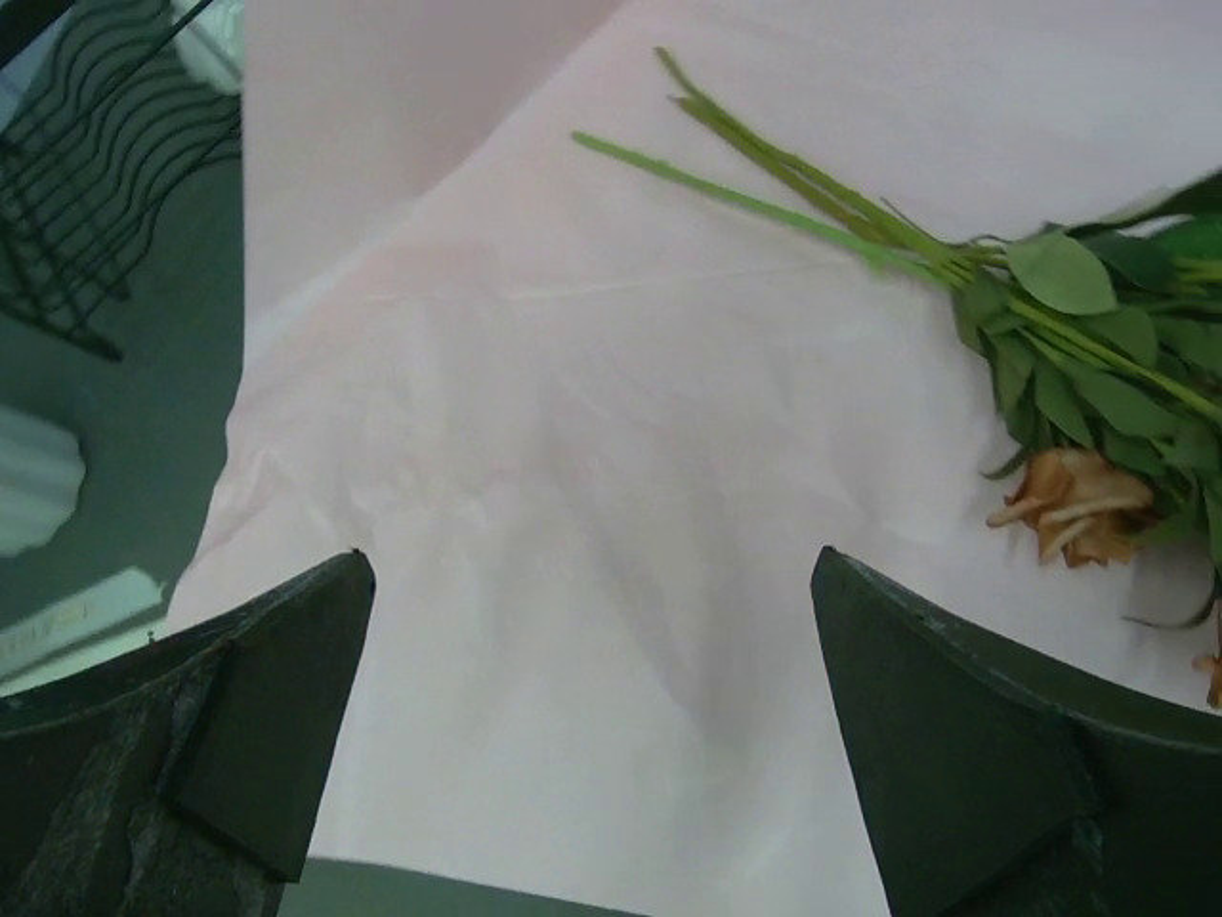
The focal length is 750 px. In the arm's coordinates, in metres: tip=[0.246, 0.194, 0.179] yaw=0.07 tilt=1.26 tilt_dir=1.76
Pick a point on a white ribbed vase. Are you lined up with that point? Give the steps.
White ribbed vase: at (41, 453)
Where the gripper would land if it went straight down: (735, 658)
Offset right in the image ≈ -0.384 m
Offset up in the image ≈ 0.122 m
Image right, in the arm's axes = (cos(yaw), sin(yaw)) = (cos(0.07), sin(0.07)) = (0.998, 0.070)
Image up, in the arm's axes = (-sin(yaw), cos(yaw)) = (-0.070, 0.998)
Move = offset right × image right + offset up × image up = -0.384 × (0.998, 0.070) + 0.122 × (-0.070, 0.998) = (-0.392, 0.095) m
Goal = tip + move = (0.246, 0.194) + (-0.392, 0.095) = (-0.146, 0.289) m
Length of the move = √((-0.392)² + 0.095²) = 0.403 m
Lined up (within 0.02 m)? 0.403 ≥ 0.02, so no
